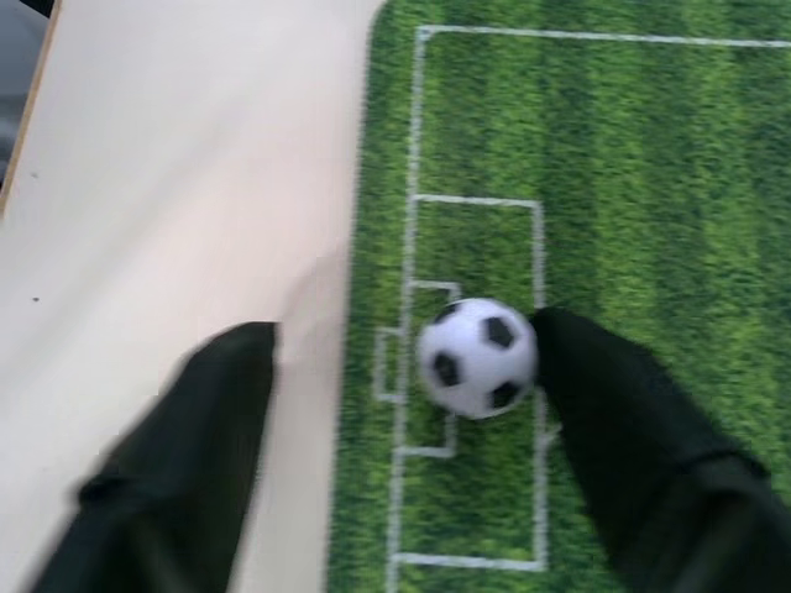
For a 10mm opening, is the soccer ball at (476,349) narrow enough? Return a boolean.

False

